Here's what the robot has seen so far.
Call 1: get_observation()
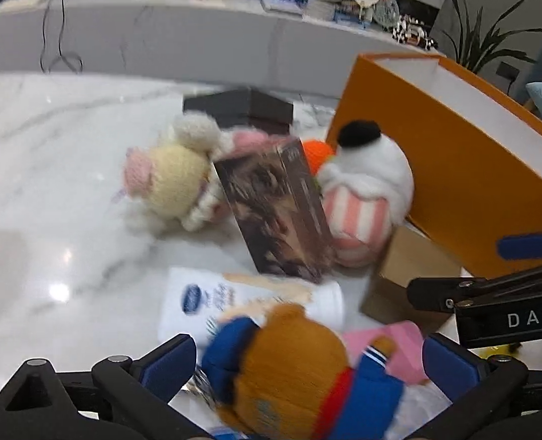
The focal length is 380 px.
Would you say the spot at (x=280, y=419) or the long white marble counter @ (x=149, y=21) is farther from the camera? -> the long white marble counter @ (x=149, y=21)
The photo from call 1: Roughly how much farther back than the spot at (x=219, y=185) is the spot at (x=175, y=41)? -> 0.923 metres
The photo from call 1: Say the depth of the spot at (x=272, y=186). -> 0.211 metres
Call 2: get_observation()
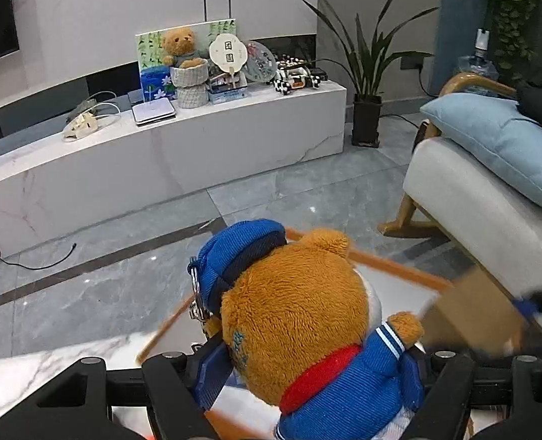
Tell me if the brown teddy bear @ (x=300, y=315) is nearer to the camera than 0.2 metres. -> yes
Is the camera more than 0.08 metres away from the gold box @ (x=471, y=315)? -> yes
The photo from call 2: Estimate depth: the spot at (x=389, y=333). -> 0.112 metres
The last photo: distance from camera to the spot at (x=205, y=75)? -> 1.250 metres
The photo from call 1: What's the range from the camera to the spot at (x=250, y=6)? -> 1.173 metres
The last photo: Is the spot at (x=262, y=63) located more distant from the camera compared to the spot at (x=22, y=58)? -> yes
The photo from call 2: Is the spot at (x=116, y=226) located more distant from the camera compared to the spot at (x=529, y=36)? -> no
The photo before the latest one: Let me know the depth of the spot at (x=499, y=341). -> 0.129 metres
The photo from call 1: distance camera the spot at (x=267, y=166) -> 0.205 metres
